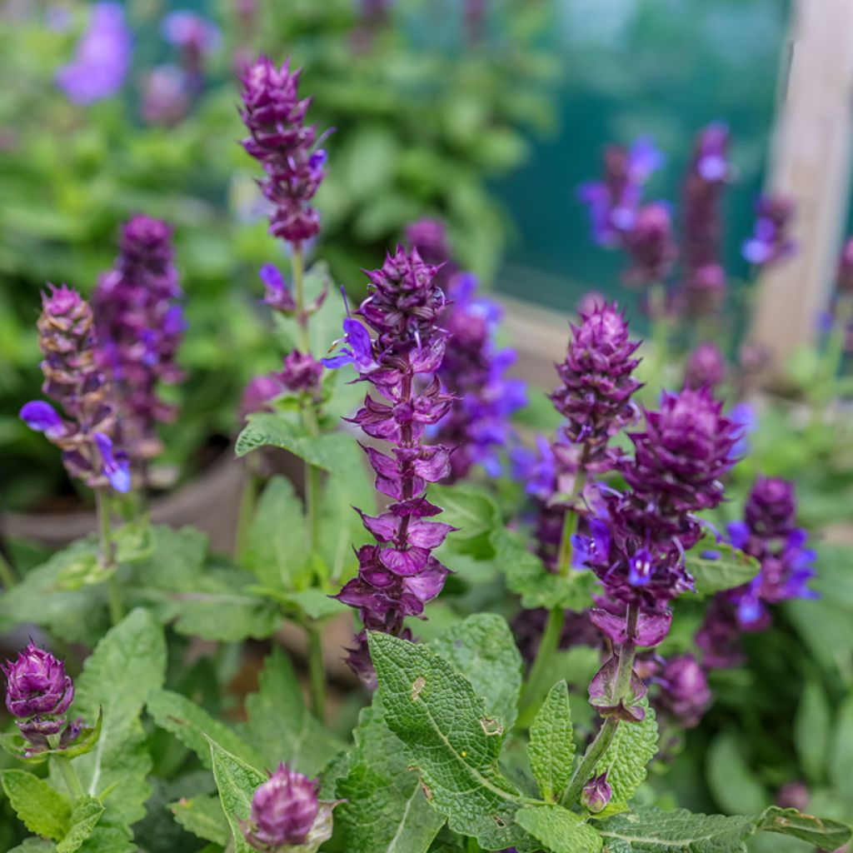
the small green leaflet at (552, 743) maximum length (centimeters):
2.5
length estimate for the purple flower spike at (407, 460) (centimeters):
8.8
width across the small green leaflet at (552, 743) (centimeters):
0.9
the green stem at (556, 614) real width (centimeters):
0.3
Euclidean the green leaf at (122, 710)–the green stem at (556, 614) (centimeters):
10.6
